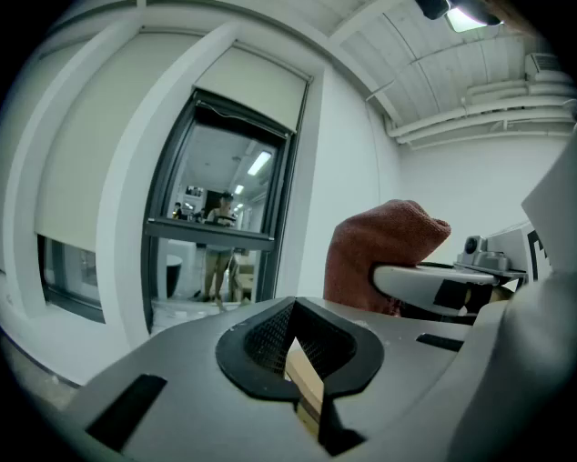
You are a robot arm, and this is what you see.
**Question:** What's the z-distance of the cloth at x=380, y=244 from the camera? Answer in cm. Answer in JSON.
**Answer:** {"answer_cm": 10.1}

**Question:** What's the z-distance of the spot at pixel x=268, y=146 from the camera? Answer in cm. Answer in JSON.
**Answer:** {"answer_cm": 101.3}

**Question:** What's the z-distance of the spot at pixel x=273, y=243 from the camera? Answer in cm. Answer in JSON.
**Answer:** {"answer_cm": 88.3}

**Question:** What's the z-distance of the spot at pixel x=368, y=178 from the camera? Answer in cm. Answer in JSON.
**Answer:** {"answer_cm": 92.6}

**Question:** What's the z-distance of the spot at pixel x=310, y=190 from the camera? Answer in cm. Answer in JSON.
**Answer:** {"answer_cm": 67.6}

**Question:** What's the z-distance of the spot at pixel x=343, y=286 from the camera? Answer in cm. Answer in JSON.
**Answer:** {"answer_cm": 11.4}

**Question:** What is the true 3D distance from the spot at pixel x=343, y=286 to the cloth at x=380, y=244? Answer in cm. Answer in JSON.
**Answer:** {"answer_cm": 5.0}

